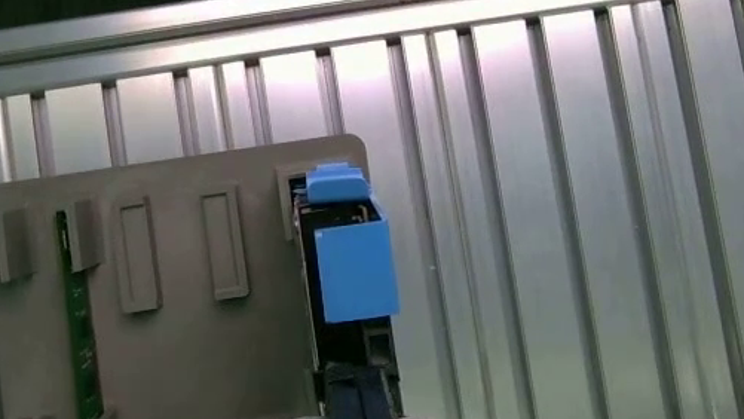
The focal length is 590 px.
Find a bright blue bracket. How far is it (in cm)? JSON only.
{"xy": [355, 257], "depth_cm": 16.0}
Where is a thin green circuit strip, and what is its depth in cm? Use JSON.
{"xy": [74, 280], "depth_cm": 29.2}
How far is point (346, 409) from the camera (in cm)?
13.1
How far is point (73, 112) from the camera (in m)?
0.320
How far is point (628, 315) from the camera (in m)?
0.321
